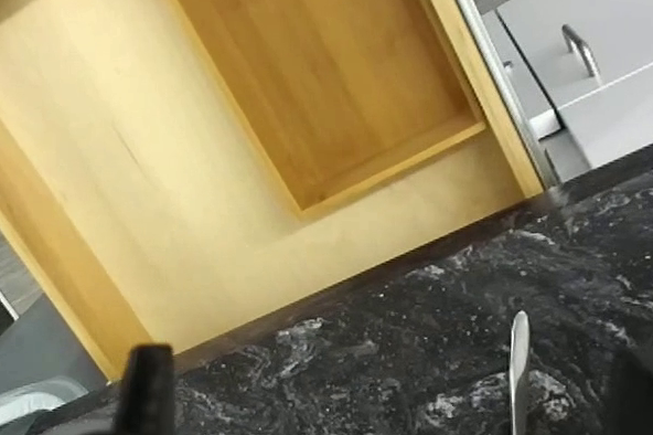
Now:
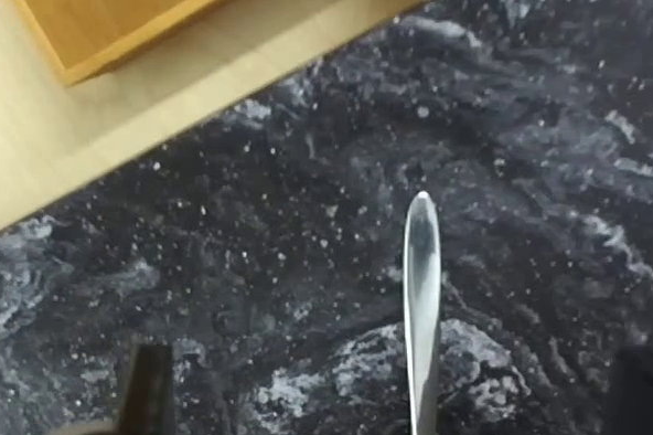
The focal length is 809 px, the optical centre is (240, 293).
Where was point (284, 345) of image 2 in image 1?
[443, 381]
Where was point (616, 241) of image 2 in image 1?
[621, 334]
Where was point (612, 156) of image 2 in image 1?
[619, 295]
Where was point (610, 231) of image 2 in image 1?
[618, 329]
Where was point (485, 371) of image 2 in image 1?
[551, 395]
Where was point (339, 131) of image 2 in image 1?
[479, 281]
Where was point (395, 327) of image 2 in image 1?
[504, 373]
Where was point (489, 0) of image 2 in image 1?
[558, 224]
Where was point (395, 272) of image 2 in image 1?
[505, 347]
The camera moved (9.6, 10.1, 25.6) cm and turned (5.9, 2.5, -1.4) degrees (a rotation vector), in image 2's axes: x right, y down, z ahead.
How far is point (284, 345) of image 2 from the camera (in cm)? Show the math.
Match in image 1: (443, 381)
Lens distortion: small
Corrected for the turn = (443, 381) rotated by (-5.9, -2.5, 1.4) degrees = (406, 470)
Parallax in y = 470 - 345 = 125 px
Pixels from centre = 470 - 293 = 177 px
Depth = (focal length * move down - pixels from centre * move ahead) / parallax = (809 * 10.1 - 177 * 25.6) / 125 = (8170.9 - 4531.2) / 125 = 3639.7 / 125 = 29.1 cm
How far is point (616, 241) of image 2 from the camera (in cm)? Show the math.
Match in image 1: (621, 334)
Lens distortion: small
Corrected for the turn = (621, 334) rotated by (-5.9, -2.5, 1.4) degrees = (581, 425)
Parallax in y = 425 - 241 = 184 px
Pixels from centre = 425 - 293 = 132 px
Depth = (focal length * move down - pixels from centre * move ahead) / parallax = (809 * 10.1 - 132 * 25.6) / 184 = (8170.9 - 3379.2) / 184 = 4791.7 / 184 = 26.0 cm
